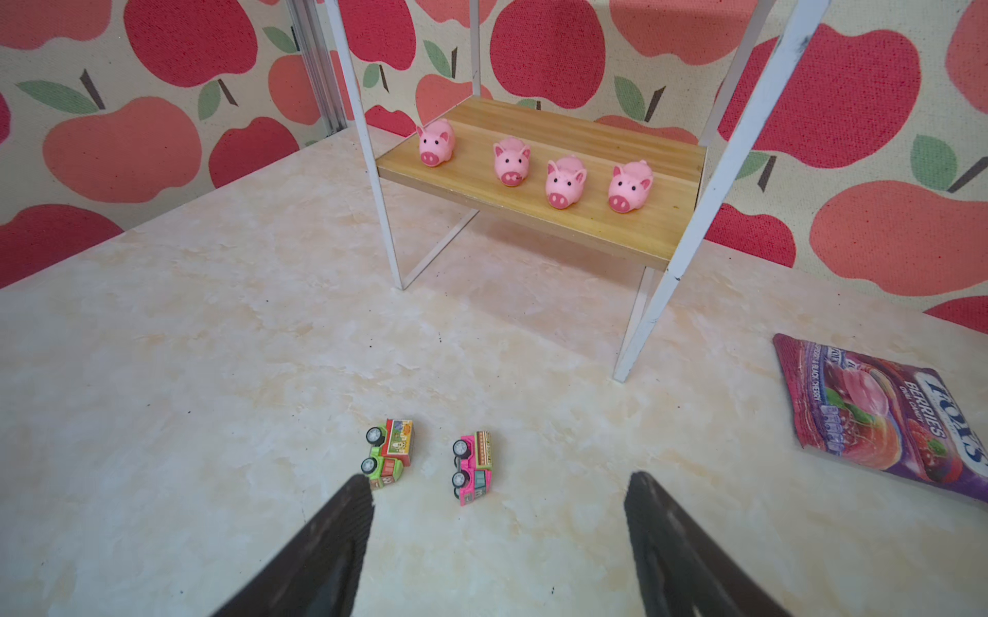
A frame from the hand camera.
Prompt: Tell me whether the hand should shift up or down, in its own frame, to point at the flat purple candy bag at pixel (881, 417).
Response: down

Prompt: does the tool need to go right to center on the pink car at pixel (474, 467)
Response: nope

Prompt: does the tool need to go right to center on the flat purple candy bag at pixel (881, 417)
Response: yep

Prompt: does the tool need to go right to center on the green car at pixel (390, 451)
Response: nope

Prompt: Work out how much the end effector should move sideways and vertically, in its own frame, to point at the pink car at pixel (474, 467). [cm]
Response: 1.8 centimeters to the left, 16.2 centimeters down

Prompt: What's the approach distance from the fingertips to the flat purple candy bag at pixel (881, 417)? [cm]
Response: about 16.5 centimeters

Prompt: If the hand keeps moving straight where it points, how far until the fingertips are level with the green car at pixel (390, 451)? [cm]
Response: about 14.3 centimeters

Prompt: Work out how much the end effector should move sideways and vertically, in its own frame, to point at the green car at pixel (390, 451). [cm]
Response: 8.9 centimeters to the left, 15.5 centimeters down

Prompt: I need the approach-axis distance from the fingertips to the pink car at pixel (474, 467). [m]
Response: about 0.134 meters

